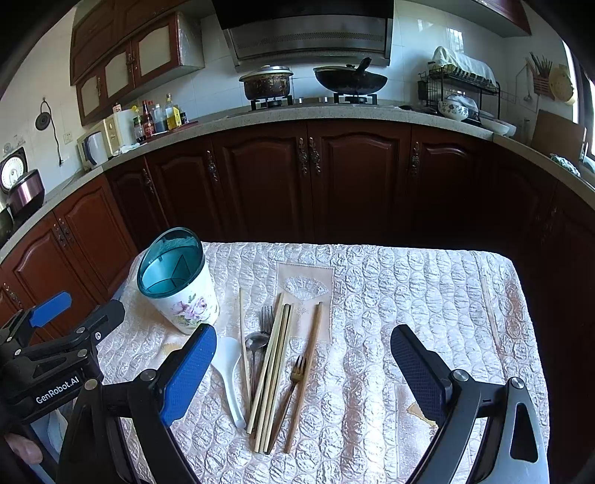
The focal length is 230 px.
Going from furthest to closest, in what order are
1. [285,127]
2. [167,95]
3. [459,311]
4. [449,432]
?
[167,95] → [285,127] → [459,311] → [449,432]

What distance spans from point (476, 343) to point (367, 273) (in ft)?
0.738

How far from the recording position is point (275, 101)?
0.889 m

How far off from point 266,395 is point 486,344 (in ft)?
1.124

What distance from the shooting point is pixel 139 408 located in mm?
50

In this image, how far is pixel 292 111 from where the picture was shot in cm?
68.8

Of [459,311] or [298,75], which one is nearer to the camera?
[459,311]

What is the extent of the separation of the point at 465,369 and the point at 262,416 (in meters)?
0.289

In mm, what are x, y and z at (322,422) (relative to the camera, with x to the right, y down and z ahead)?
(29, 191, 231)

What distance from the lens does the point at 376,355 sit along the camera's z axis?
0.966ft

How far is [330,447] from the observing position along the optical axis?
8.02 inches

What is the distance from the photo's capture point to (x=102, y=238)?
965mm

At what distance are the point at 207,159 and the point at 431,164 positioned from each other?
930mm

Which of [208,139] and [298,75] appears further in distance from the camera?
[298,75]

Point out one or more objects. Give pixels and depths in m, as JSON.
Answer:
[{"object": "silver fork", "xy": [267, 319], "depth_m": 0.362}, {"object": "brown stick", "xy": [306, 368], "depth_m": 0.289}, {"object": "white spoon", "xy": [228, 366], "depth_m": 0.300}, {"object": "small bronze fork", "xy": [293, 383], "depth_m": 0.277}, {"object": "tabletop", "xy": [427, 298], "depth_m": 0.339}, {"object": "single chopstick", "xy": [243, 342], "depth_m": 0.324}]

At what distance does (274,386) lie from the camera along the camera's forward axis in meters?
0.273

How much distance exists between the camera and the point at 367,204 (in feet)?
3.001

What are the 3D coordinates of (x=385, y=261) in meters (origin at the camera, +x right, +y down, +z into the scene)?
(0.147, -0.006, 0.375)
